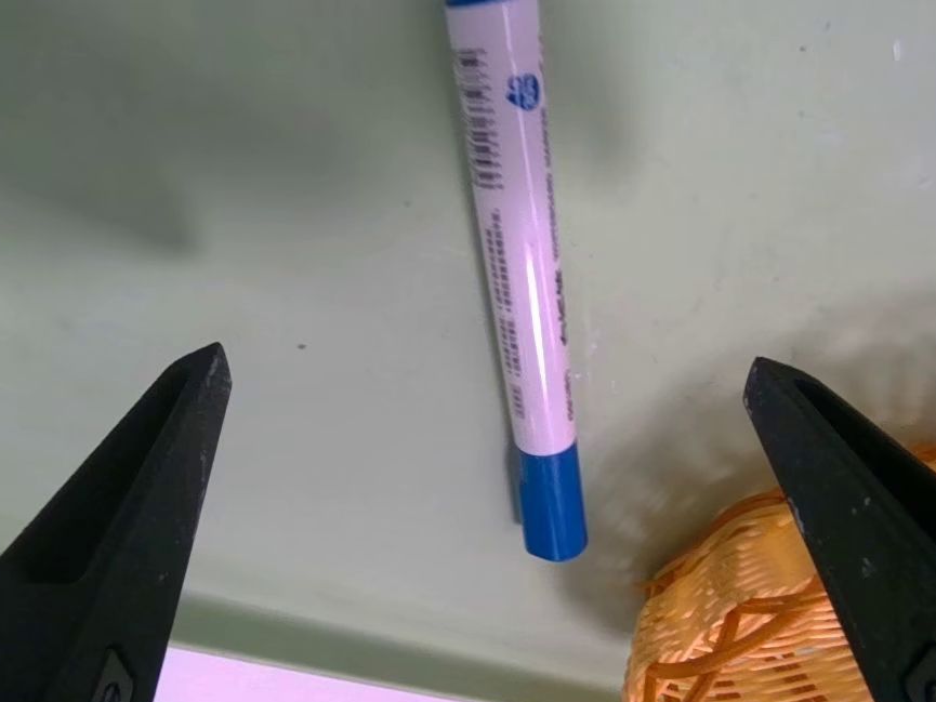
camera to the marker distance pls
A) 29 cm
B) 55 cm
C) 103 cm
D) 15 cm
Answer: D
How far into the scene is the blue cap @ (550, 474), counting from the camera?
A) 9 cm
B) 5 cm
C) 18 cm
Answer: C
